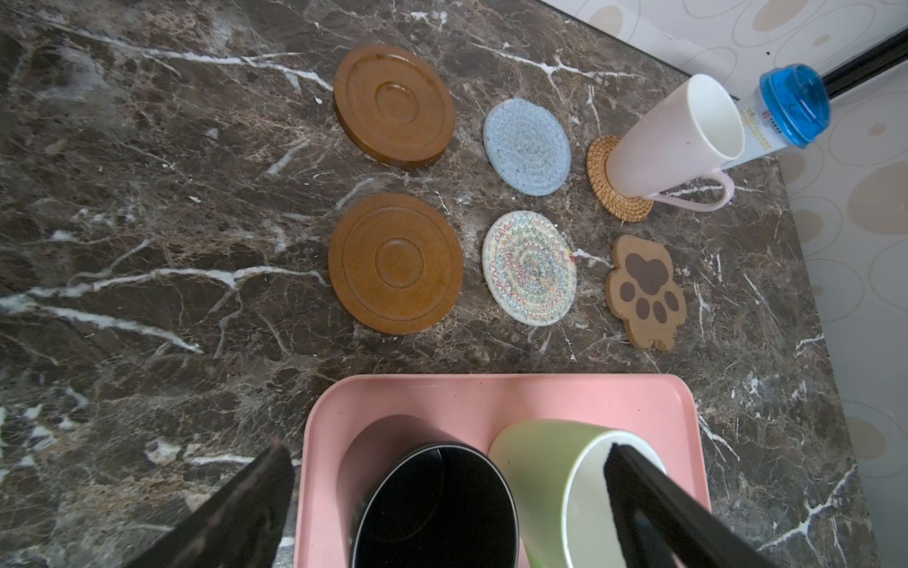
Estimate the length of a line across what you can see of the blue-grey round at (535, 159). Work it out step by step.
Physical span ≈ 10.4 cm
Opposite edges: (499, 104), (556, 190)
Apparent span = √((556 − 499)² + (190 − 104)²) = 103 px
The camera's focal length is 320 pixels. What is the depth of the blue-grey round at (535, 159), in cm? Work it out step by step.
Distance from the camera = focal length × physical span / apparent span = 320 × 10.4 / 103 = 32.3 cm
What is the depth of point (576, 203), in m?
0.35
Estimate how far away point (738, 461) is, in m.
0.37
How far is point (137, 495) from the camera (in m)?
0.18
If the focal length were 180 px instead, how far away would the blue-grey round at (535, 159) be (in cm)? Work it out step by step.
Distance from the camera = focal length × physical span / apparent span = 180 × 10.4 / 103 = 18.2 cm
